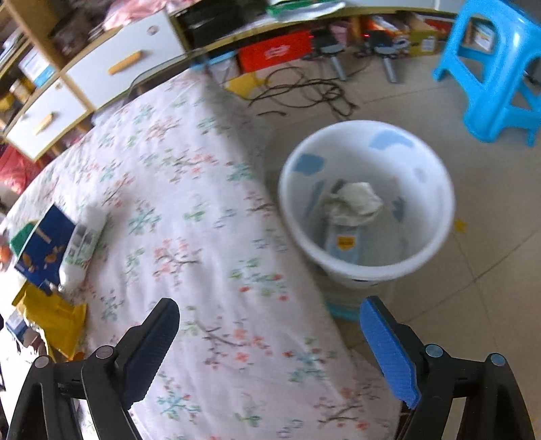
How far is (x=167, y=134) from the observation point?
28.6 centimetres

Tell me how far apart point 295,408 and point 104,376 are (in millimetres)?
165

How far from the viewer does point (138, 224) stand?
243mm

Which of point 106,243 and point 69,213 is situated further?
point 69,213

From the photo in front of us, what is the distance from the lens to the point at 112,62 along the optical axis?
1.482 feet

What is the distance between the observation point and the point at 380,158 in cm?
26.6

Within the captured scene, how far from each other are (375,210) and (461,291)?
12.88 inches

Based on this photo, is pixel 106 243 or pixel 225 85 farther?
pixel 225 85

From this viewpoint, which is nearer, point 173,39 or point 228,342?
point 228,342

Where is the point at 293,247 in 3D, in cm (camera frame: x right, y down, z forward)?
(2.2, 1.9, 21.5)

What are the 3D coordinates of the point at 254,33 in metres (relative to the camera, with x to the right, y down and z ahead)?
(-0.049, -0.589, 0.531)

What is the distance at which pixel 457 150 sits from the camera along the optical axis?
1.581 ft

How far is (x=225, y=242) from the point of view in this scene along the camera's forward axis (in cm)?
21.6

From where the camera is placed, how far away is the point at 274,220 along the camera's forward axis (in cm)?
22.3

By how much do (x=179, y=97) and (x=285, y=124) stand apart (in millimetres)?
360

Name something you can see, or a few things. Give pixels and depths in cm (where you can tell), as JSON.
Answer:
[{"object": "crumpled tissue", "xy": [355, 202], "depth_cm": 31.2}, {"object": "blue stool", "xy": [497, 70]}, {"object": "white trash bin", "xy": [366, 267]}, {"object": "packet", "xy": [343, 242], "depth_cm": 33.3}]

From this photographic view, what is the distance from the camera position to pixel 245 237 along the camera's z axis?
0.215 m

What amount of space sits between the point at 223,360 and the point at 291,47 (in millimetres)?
900
